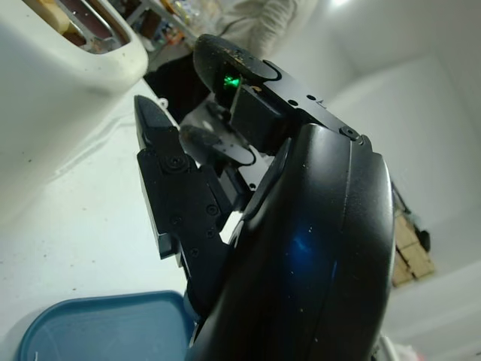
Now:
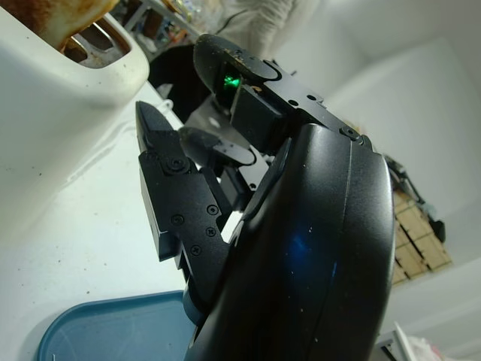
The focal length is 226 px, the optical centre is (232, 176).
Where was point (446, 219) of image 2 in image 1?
[431, 230]
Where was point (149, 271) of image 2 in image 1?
[137, 270]
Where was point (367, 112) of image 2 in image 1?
[358, 122]
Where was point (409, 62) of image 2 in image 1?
[400, 76]
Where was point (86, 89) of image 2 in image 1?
[85, 72]
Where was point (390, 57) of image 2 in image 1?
[381, 70]
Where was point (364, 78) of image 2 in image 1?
[356, 89]
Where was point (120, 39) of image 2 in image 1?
[120, 30]
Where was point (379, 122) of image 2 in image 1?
[370, 132]
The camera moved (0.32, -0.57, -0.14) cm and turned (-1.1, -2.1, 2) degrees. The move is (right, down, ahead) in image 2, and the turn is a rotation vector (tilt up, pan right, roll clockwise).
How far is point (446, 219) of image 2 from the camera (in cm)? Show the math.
In image 1: (431, 230)
Lens distortion: small
With the camera's turn undone = (431, 230) rotated by (1.1, 2.1, -2) degrees = (447, 220)
Disparity in x = 447 − 446 = 1 px, too small to triangulate
Depth ≈ 275.8 cm
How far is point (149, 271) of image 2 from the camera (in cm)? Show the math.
In image 1: (137, 270)
Lens distortion: small
With the camera's turn undone = (137, 270) rotated by (1.1, 2.1, -2) degrees = (150, 267)
Disparity in y = 267 − 271 = -4 px, too small to triangulate
Depth ≈ 26.0 cm
